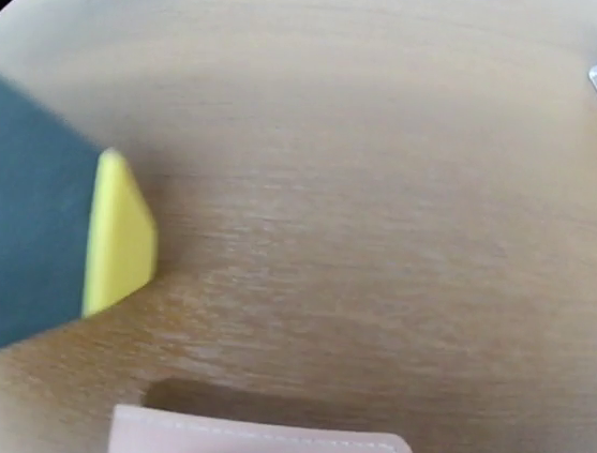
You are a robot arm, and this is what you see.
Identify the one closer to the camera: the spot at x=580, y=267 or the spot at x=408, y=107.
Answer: spot at x=580, y=267
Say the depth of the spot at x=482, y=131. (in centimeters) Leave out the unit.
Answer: 14.9
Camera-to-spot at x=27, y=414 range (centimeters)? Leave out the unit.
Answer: 11.2
